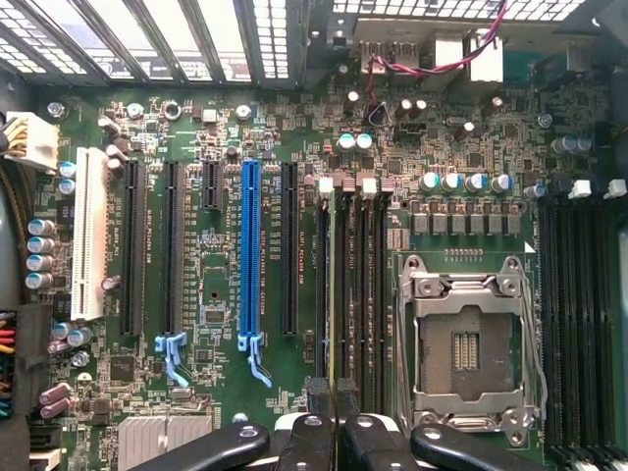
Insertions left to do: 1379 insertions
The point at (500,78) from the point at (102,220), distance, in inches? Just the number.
8.5

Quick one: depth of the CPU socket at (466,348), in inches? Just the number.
8.3

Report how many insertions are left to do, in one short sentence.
There are 1379 insertions left to do.

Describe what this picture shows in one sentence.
A gripper reaches over a green computer motherboard with expansion slots on the left, memory slots near the middle and on the right, and an empty silver CPU socket.

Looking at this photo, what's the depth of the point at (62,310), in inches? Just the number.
7.9

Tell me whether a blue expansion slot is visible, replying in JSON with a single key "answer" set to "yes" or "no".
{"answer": "yes"}

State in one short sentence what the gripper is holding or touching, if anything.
The gripper appears to be holding a thin, upright strip, seen edge-on, at the black memory slots.

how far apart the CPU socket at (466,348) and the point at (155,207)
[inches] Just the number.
7.3

